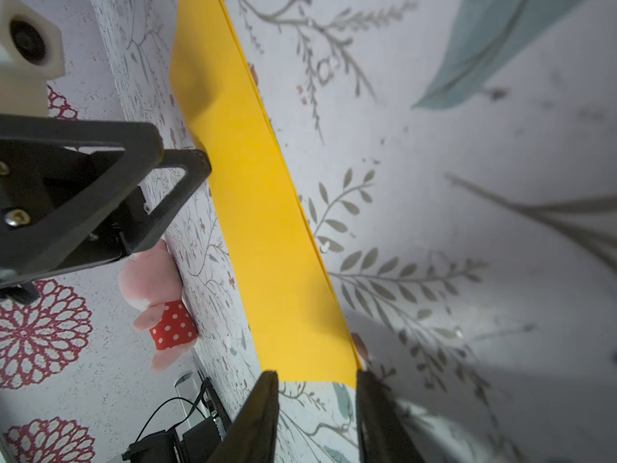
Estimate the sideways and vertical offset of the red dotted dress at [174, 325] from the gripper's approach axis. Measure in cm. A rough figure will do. left 23 cm, then down 24 cm
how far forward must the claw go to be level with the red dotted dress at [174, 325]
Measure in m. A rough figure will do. 0.27 m
